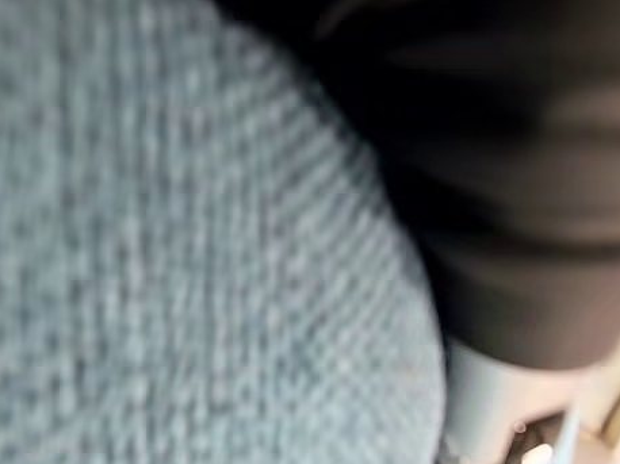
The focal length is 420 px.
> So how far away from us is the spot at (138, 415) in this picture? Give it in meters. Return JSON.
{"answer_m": 0.041}
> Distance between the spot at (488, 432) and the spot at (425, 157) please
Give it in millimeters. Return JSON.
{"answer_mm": 49}
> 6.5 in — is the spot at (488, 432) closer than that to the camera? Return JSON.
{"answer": true}
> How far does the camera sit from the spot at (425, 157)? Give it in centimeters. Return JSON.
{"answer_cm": 5.4}
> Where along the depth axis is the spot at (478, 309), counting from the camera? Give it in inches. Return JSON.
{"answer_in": 2.3}
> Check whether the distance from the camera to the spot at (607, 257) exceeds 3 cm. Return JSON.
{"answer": true}
